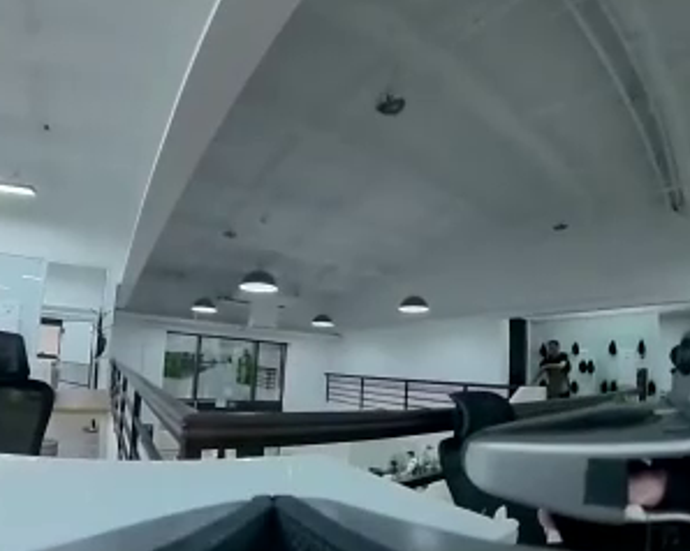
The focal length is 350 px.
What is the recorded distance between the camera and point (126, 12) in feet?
6.678

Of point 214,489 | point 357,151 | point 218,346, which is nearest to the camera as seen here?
point 214,489

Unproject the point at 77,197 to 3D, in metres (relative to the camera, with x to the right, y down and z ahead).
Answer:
(-3.806, -1.274, 4.153)

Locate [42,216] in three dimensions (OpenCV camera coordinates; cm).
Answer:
(-424.6, -101.3, 386.6)

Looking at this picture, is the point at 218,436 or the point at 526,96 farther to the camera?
the point at 526,96

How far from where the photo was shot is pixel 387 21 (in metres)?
2.301

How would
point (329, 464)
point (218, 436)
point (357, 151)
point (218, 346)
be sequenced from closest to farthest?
point (329, 464)
point (218, 436)
point (357, 151)
point (218, 346)

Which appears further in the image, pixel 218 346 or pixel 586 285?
pixel 218 346

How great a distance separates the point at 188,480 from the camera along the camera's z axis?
279 millimetres

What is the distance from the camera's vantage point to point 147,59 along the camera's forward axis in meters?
2.497

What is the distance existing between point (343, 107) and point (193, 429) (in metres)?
3.133

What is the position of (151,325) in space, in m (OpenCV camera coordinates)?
(-3.640, 0.896, 5.891)

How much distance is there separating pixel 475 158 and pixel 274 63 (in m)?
2.375

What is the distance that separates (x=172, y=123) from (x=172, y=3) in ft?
5.215

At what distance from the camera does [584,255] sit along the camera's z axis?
5179mm

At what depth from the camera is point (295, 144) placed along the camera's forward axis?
3.584 meters

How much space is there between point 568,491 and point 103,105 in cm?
414.3

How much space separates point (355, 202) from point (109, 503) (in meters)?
4.700

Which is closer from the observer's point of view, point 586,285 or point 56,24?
point 56,24

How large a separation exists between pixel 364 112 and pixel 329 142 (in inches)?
20.98

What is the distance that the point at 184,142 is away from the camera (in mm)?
1504

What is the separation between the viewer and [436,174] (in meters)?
4.181

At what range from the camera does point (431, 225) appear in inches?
212.19
